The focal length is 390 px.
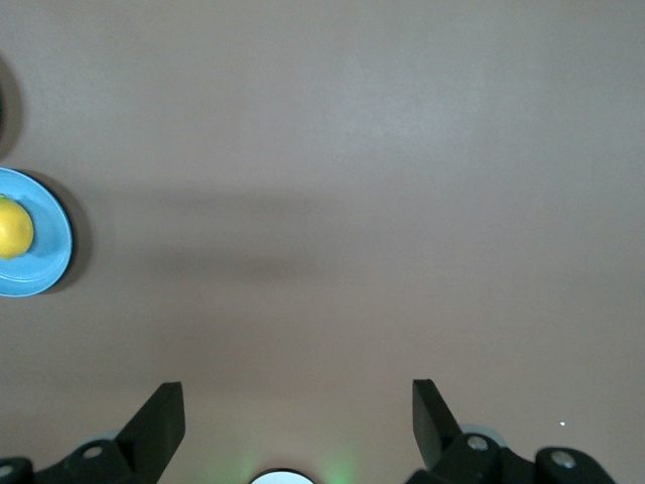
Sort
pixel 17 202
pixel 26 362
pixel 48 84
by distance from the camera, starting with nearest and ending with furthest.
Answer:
1. pixel 48 84
2. pixel 17 202
3. pixel 26 362

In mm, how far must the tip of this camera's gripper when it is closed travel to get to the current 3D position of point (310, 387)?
513

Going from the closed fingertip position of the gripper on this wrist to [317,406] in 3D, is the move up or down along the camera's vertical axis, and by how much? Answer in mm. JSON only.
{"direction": "down", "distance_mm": 214}

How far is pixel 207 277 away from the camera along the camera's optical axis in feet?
1.993

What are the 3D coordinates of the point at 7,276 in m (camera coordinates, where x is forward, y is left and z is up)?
(0.611, 0.502, -0.053)

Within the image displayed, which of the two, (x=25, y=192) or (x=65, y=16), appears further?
(x=25, y=192)

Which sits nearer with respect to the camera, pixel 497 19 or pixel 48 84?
pixel 497 19

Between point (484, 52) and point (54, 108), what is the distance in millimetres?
603

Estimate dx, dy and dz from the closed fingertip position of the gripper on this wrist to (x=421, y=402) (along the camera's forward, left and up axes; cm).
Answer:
(-2.9, -4.4, 0.4)

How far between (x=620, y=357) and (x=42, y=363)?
95.1cm

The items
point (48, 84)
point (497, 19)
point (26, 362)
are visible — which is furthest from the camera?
point (26, 362)

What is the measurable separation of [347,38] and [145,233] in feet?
1.331

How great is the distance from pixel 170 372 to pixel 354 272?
35.1 centimetres

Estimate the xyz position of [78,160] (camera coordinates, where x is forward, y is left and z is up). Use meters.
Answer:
(0.569, 0.364, 0.122)

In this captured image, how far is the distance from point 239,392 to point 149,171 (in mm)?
382

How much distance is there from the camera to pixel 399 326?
61.5 cm

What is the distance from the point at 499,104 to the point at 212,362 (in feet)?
1.921

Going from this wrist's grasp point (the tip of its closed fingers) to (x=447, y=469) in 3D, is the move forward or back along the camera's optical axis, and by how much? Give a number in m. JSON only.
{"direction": "back", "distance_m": 0.070}

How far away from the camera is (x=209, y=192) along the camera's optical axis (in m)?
0.575

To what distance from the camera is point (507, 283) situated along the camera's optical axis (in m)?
0.594

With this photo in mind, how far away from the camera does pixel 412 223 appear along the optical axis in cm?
57.7

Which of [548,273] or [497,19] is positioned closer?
[497,19]

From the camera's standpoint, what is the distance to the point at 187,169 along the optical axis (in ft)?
1.863

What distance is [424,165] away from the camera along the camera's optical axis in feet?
1.827

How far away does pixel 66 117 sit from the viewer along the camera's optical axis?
55.4 cm

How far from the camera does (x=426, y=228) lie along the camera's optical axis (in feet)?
1.898

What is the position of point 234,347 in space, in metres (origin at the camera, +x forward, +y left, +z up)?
(0.633, 0.147, -0.169)
